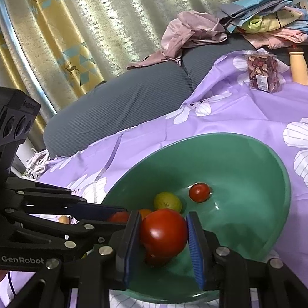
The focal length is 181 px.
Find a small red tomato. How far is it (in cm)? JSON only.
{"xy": [199, 192], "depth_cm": 23.6}
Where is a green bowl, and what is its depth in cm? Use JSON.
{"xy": [267, 161], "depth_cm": 15.8}
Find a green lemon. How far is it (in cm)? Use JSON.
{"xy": [167, 201], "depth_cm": 23.4}
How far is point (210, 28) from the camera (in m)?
0.45
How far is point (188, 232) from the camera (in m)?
0.11
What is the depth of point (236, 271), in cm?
6.1
